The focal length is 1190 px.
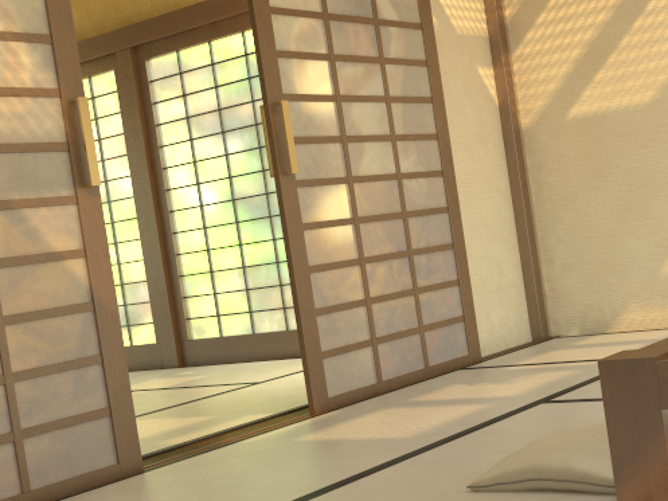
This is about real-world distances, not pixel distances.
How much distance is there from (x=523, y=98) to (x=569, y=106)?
0.29 metres

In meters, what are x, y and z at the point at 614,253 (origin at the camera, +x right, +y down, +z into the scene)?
(1.50, 0.01, 6.29)

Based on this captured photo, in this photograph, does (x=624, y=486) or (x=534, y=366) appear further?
(x=534, y=366)

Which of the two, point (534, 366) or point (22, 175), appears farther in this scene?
point (534, 366)

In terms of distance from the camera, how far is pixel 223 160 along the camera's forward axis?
798 cm

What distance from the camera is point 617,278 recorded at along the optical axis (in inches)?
248

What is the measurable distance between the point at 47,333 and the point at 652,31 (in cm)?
361

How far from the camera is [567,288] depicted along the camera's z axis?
6.49 m

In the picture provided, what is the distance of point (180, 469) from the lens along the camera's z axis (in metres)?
4.03

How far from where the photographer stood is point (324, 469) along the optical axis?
362 centimetres

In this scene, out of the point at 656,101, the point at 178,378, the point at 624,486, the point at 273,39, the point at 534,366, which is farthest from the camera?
the point at 178,378

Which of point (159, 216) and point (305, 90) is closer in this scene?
point (305, 90)

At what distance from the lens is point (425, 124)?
18.9 ft

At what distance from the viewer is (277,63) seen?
496 centimetres

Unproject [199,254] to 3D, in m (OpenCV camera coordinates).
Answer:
(-0.91, 0.03, 8.19)

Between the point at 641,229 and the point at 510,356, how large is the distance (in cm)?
103

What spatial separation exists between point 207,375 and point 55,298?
3449 millimetres

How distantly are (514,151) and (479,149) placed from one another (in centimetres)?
27

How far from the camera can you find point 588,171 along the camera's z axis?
635 cm

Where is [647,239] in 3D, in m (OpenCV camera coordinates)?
(1.65, -0.06, 6.17)

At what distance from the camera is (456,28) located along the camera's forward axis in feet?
20.6

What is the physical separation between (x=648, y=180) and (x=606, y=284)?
1.99ft

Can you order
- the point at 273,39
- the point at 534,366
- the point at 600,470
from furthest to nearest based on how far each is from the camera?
the point at 534,366
the point at 273,39
the point at 600,470
